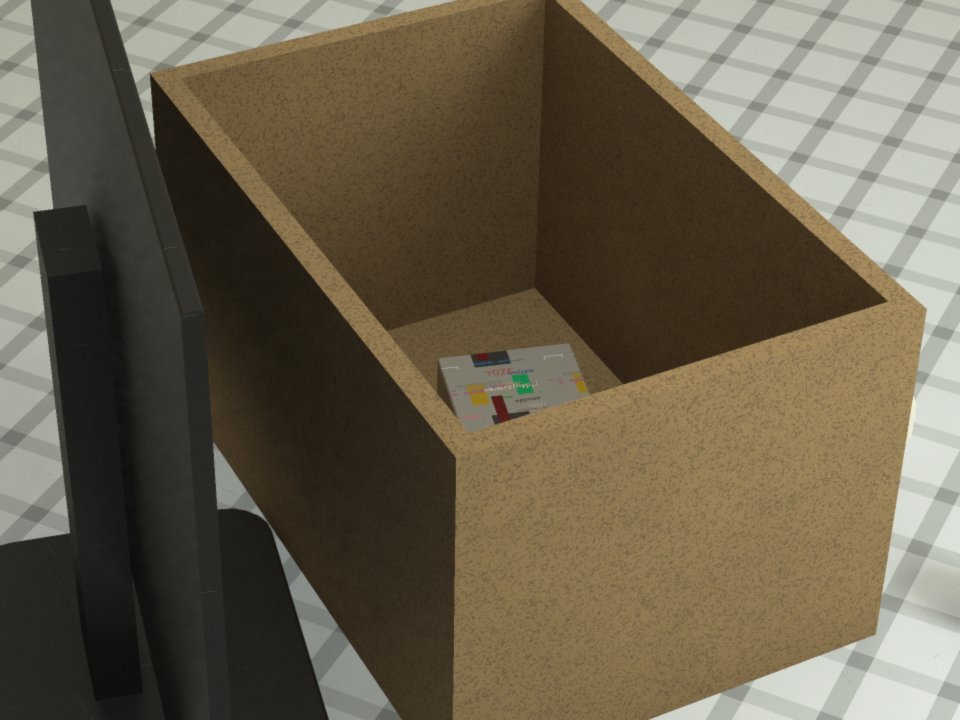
Q: Does the camera see pixel (485,369) from a shorter distance than pixel (97,550)? Return a boolean.
A: false
Q: Does the camera see pixel (805,39) from a shorter distance than pixel (834,621)? Return a boolean.
A: false
Q: Does the camera see pixel (587,449) from a shorter distance than pixel (368,95)? Return a boolean.
A: true
Q: Distance between pixel (834,621) and pixel (368,95) please
A: 1.3 feet
